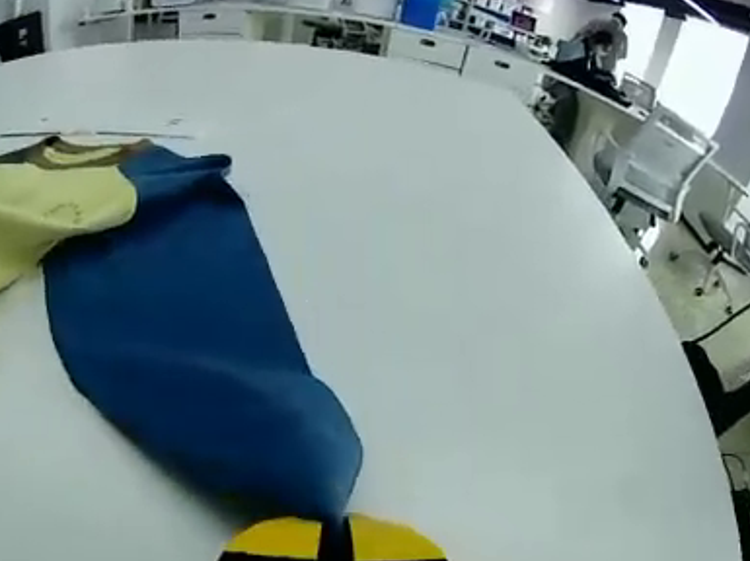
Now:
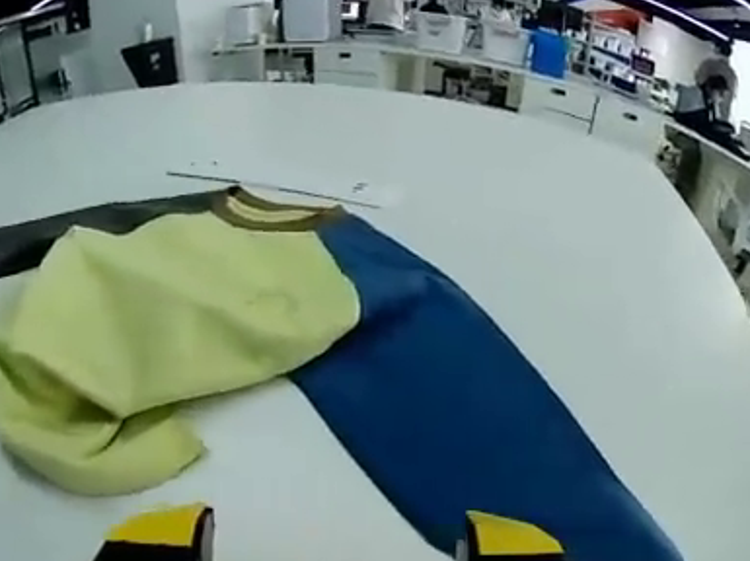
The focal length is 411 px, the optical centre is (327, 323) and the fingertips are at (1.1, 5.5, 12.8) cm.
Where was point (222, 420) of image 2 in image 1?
[3, 319]
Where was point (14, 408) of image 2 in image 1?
out of view
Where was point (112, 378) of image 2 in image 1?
out of view
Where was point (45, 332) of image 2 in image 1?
out of view
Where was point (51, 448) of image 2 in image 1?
out of view
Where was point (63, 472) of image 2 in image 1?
out of view
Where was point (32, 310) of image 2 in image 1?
out of view
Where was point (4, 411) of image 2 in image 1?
out of view
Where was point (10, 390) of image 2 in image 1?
out of view
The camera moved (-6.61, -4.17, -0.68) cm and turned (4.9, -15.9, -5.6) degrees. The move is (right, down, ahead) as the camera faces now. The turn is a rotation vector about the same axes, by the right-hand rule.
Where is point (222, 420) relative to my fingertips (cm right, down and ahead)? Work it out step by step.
Same point in image 1: (3, 319)
Lens distortion: too large to triangulate
Estimated depth ~ 22.0 cm
Right of the camera ~ -5.9 cm
Down from the camera ~ 5.4 cm
From the fingertips = (right, down, depth) - fingertips = (-5.9, 5.4, 22.0) - (1.1, 5.5, 12.8) = (-7.0, -0.1, 9.2) cm
Would closing now pinch that exact spot? no
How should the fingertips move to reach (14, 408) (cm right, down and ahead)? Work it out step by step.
Same point in image 1: out of view, so can't triangulate
Estimated depth ~ 18.2 cm
Right of the camera ~ -17.9 cm
Down from the camera ~ 4.8 cm
From the fingertips = (right, down, depth) - fingertips = (-17.9, 4.8, 18.2) - (1.1, 5.5, 12.8) = (-19.0, -0.7, 5.4) cm
Would closing now pinch that exact spot? no
